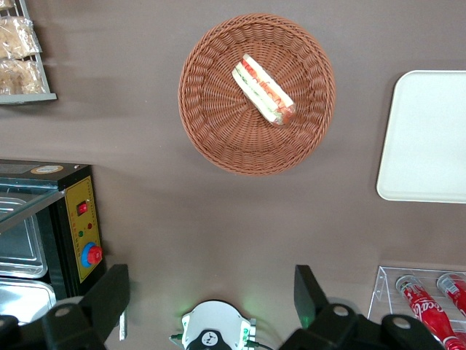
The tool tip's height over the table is 46.5 cm.
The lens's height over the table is 60.0 cm.
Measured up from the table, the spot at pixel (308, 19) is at 0.0 cm.
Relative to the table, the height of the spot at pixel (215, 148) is 3.2 cm.
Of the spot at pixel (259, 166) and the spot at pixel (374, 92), the spot at pixel (374, 92) is lower.
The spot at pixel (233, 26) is 4.4 cm above the table.
